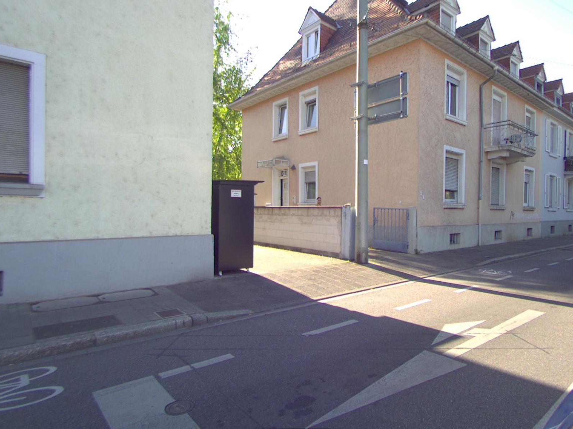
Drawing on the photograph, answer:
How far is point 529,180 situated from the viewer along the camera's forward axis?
1916 centimetres

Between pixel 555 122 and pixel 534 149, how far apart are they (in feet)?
15.9

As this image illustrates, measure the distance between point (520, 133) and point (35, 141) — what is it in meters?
16.9

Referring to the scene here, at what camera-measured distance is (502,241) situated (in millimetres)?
15855

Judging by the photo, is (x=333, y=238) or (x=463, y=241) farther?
(x=463, y=241)

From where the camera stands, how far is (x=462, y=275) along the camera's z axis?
846cm

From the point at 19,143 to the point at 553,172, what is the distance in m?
25.5

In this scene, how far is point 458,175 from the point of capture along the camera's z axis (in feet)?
46.0

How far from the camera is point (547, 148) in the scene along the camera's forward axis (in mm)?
20101

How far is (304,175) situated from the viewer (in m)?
16.9

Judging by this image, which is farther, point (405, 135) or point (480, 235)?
point (480, 235)

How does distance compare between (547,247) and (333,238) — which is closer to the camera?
(333,238)

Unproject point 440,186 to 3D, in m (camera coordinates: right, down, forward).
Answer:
(5.66, -1.01, 12.80)

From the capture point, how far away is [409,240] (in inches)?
468

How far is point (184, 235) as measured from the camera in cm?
689

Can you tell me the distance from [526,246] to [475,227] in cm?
228

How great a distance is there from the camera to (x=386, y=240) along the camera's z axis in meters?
12.6

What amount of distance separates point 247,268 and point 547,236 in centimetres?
1936

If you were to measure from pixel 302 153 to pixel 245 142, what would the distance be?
5.31m

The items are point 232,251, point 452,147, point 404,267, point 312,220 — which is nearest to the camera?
point 232,251

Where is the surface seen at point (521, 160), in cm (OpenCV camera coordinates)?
(1193, -264, 1759)

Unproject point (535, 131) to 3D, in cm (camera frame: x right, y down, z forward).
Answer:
(1158, -371, 1603)

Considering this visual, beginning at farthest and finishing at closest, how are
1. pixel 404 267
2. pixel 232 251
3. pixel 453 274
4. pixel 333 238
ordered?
pixel 333 238 → pixel 404 267 → pixel 453 274 → pixel 232 251
